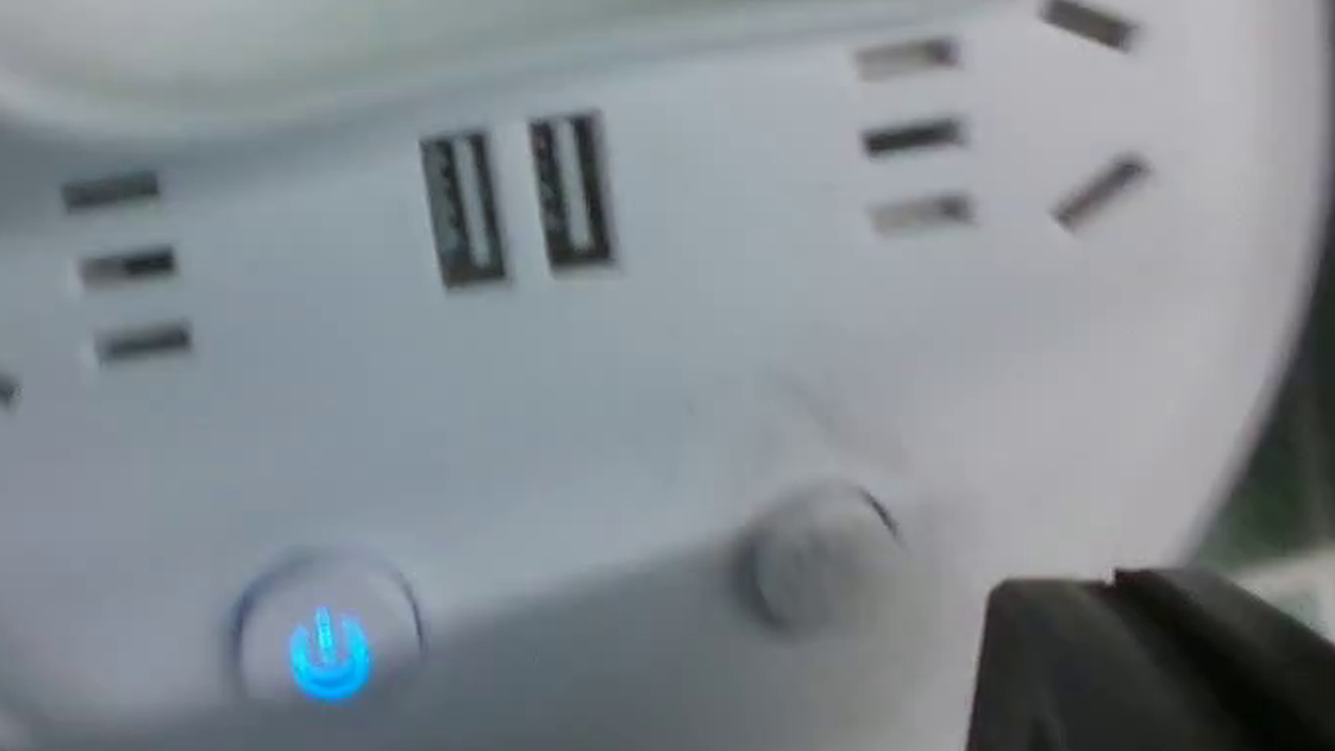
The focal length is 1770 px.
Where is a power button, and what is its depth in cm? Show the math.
Position in the image: (330, 632)
Endpoints: (240, 631), (418, 631)
Size in pixels = 418 - 240 = 178 px
Real size ≈ 1.5 cm
Distance = focal length × real size / size in pixels = 1770 × 1.5 / 178 = 14.9 cm
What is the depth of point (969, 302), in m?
0.146
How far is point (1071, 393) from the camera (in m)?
0.149
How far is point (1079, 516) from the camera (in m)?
0.152
